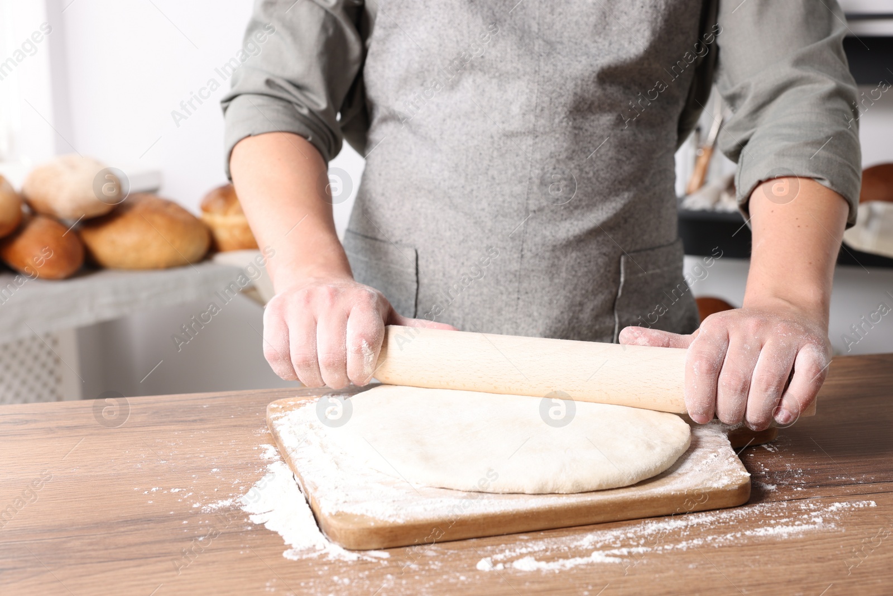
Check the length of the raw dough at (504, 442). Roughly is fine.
282 mm
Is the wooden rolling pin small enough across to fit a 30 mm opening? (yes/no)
no
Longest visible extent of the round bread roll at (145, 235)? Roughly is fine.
212 mm
